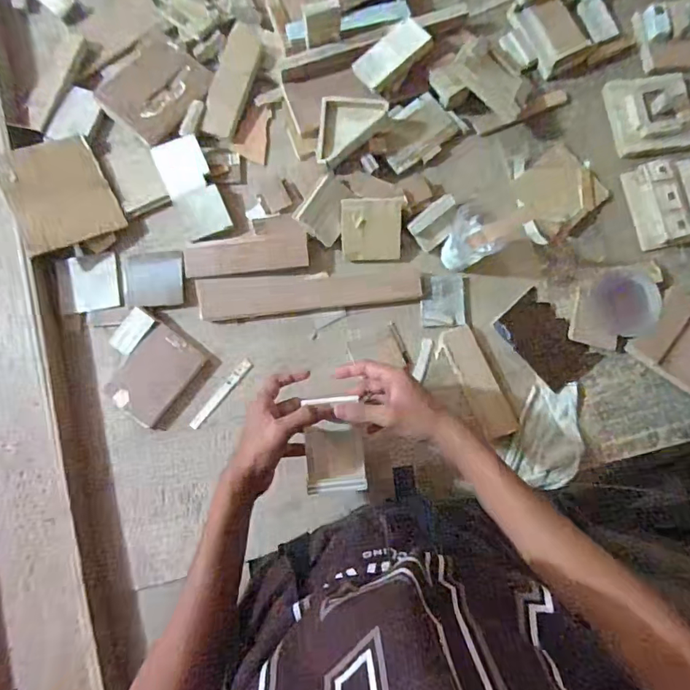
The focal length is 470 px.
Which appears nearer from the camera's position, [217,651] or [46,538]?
[217,651]

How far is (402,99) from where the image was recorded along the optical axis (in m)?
0.71

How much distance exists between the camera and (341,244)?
67.7 centimetres

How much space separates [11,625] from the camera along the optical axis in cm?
61.2

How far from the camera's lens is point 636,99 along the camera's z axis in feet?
2.33

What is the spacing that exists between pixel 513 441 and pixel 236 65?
0.69 metres

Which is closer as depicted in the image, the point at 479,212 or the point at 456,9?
the point at 479,212

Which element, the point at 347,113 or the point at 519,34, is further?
the point at 519,34

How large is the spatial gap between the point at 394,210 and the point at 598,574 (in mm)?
477

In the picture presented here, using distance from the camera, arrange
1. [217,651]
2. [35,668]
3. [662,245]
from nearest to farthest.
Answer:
1. [217,651]
2. [35,668]
3. [662,245]

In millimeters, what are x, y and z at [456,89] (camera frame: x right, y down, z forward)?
(163, -374, 694)

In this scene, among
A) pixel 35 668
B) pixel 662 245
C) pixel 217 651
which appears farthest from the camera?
pixel 662 245

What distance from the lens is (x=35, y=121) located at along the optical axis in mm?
690

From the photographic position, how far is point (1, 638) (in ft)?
1.99

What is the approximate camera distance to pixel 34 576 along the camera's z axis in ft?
2.05

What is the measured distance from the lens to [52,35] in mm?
734

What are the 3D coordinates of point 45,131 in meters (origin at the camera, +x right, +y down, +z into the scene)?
(-0.440, -0.314, 0.695)

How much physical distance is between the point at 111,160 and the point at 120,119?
0.06 metres

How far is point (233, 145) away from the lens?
2.335 feet

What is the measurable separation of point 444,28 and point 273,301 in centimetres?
47.6

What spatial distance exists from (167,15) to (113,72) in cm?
12.6

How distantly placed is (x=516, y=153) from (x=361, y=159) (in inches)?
9.49

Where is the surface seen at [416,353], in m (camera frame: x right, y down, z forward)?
(0.101, 0.013, 0.670)
